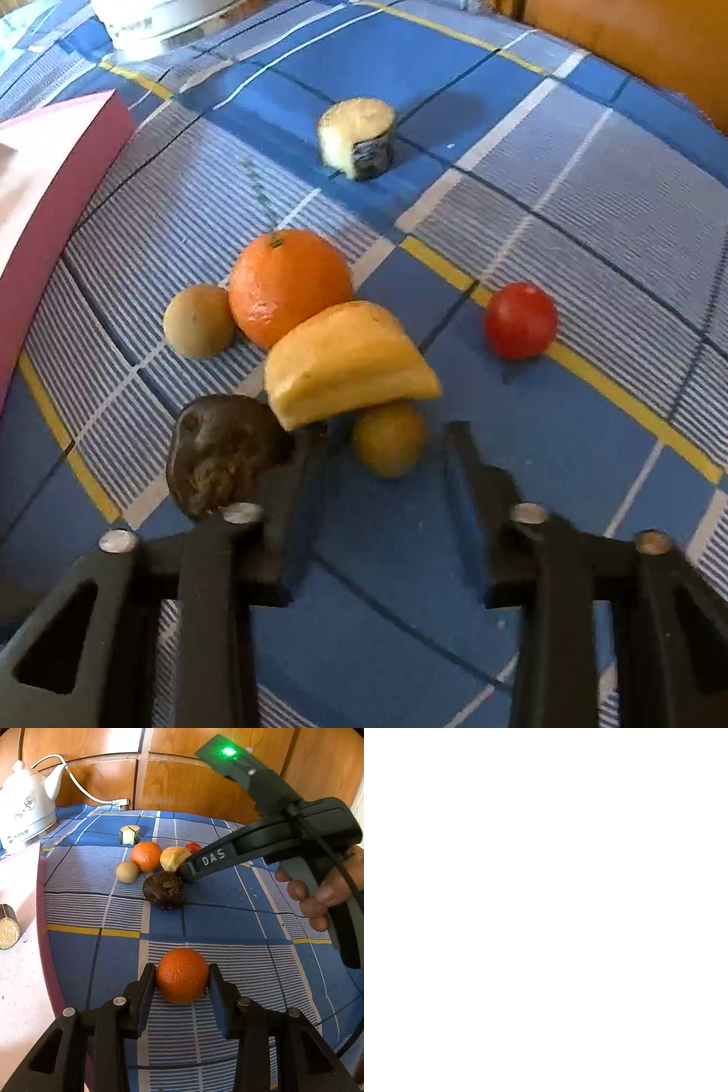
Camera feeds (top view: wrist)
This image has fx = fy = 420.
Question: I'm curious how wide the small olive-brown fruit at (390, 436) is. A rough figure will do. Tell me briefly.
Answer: Probably around 2 cm.

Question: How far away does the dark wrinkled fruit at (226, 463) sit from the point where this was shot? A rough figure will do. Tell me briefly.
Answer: I'd estimate 11 cm.

